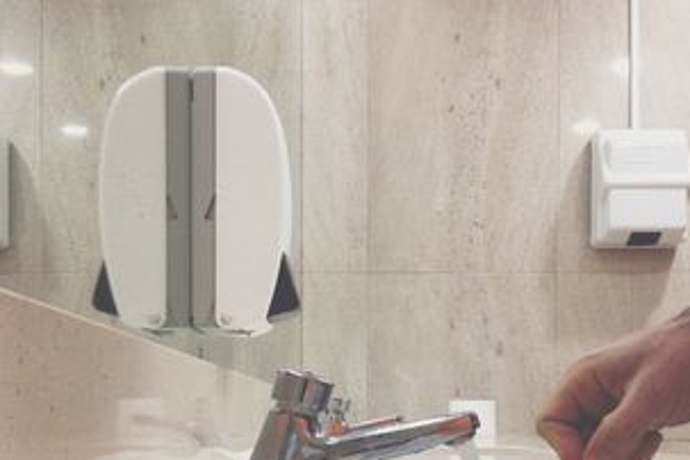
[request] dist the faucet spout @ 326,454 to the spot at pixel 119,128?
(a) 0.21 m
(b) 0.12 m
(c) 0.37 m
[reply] (c) 0.37 m
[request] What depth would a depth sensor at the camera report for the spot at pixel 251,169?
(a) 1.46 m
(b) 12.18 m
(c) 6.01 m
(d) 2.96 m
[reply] (a) 1.46 m
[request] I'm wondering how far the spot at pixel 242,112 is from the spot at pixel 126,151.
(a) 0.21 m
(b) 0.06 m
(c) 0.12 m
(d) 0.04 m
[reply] (a) 0.21 m
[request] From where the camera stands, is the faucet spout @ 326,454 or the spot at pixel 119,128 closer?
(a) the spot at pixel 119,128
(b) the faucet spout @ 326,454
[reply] (b) the faucet spout @ 326,454
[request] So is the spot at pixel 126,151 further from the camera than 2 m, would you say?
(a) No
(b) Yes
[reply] (a) No
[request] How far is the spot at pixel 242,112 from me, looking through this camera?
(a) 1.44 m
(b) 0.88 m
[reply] (a) 1.44 m
